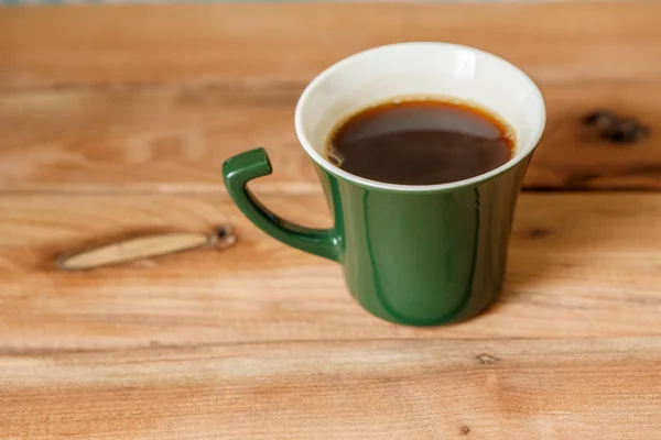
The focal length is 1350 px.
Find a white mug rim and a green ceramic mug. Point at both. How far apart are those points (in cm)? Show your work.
White mug rim: pixel (411, 187), depth: about 43.7 cm
Green ceramic mug: pixel (408, 221), depth: about 45.5 cm
Gap in the image plane: about 1.1 cm
Depth gap = 45.5 - 43.7 = 1.8 cm
Distance = sqrt(gap in the image plane^2 + depth gap^2) = sqrt(1.1^2 + 1.8^2) = 2.1 cm
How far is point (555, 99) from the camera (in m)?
0.592
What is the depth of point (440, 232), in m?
0.460
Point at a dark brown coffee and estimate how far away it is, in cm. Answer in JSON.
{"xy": [421, 142], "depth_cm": 48.9}
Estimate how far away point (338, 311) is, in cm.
50.7
